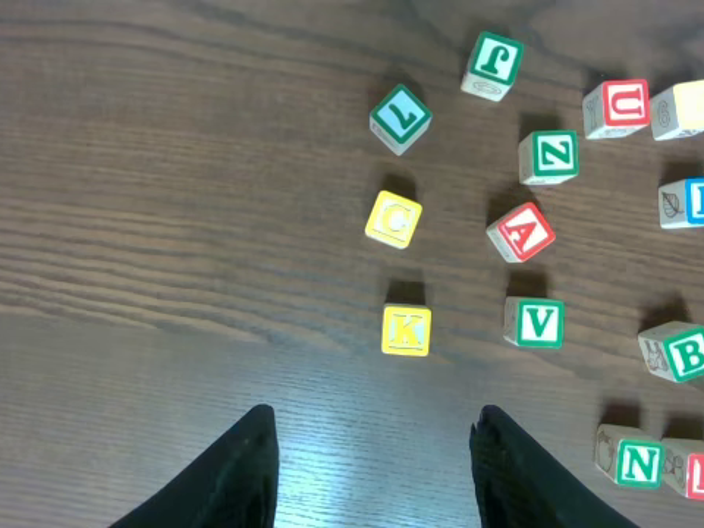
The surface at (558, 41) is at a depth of 33.4 cm.
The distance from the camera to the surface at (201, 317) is 34.0 cm.
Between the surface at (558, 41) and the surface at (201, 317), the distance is 32.1 cm.
